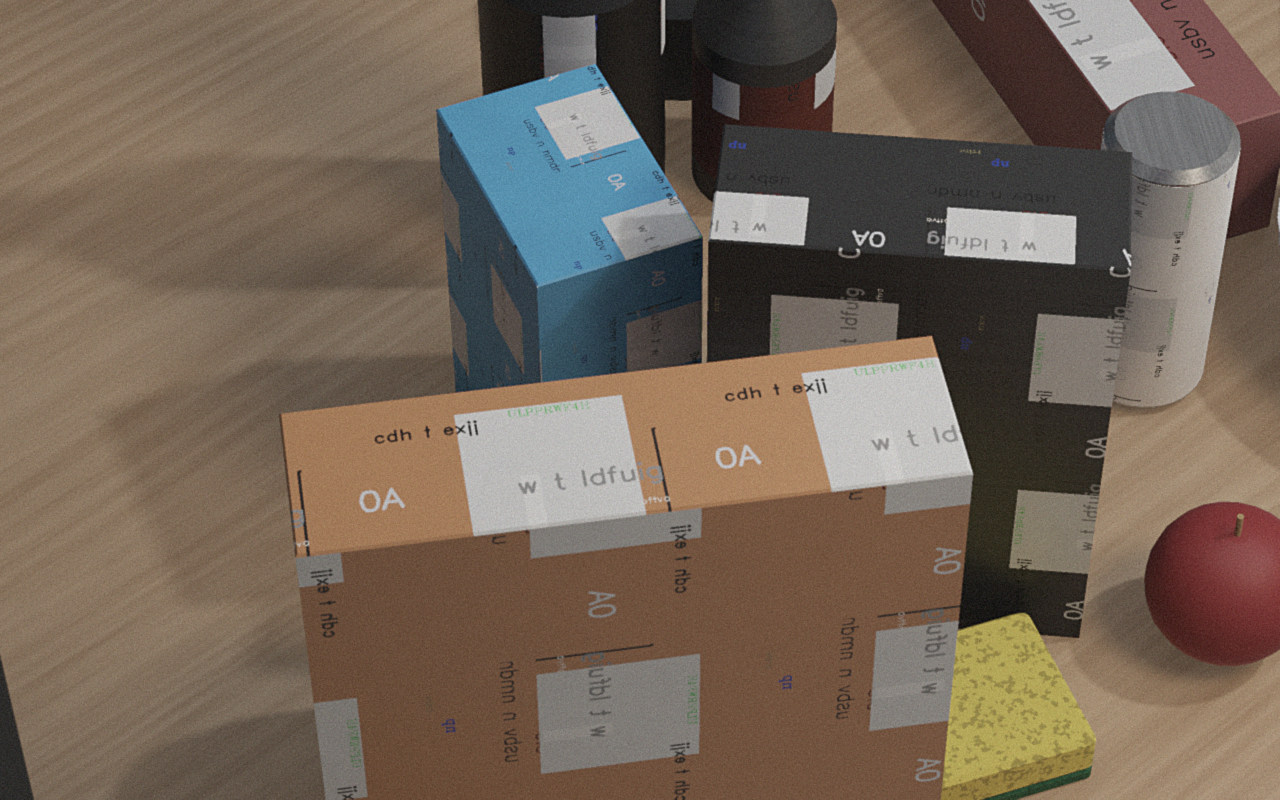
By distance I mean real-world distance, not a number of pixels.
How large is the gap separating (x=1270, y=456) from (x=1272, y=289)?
0.096 metres

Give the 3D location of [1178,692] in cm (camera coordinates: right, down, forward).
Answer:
(20.6, 11.2, 129.9)

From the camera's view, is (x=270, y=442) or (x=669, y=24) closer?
(x=270, y=442)

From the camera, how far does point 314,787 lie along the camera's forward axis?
127.2 centimetres

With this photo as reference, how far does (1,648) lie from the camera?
1318 mm

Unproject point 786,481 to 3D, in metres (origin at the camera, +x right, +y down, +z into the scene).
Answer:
(0.043, 0.024, 0.997)

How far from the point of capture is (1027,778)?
125.7 cm

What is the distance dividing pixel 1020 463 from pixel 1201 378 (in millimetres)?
191

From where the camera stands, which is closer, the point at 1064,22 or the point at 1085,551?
the point at 1085,551

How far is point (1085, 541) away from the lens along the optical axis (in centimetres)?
127.4

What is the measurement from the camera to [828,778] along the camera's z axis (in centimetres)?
110.0

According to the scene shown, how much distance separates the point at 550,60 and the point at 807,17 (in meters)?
0.123

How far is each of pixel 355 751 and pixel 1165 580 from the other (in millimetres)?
369

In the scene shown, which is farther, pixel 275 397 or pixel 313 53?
pixel 313 53

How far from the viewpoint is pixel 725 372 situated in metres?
1.027

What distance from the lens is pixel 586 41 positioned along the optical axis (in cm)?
134.9

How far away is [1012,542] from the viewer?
1279mm

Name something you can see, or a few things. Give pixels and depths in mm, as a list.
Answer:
- can (1172, 239): 1322 mm
